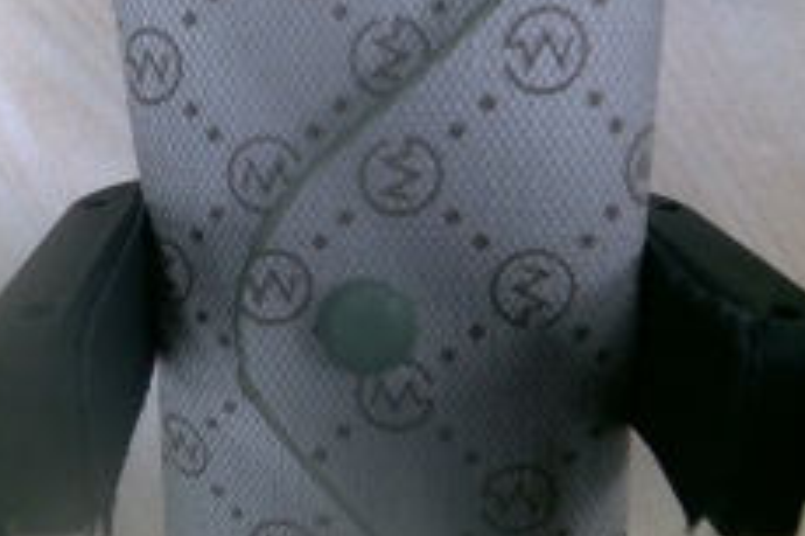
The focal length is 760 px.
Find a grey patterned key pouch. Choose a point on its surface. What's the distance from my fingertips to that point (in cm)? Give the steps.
Where the fingertips would meet: at (363, 233), depth ~ 11.2 cm
Grey patterned key pouch: at (390, 64), depth ~ 7.6 cm
Ahead = object depth - fingertip depth = 7.6 - 11.2 = -3.6 cm
Right of the fingertips ~ 0.0 cm
Down from the fingertips ~ -1.9 cm
Straight-line distance = sqrt(ahead**2 + right**2 + down**2) = sqrt((-3.6)**2 + 0.0**2 + (-1.9)**2) = 4.1 cm
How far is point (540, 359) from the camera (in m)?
0.079
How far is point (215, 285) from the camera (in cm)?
8.4
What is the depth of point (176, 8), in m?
0.077
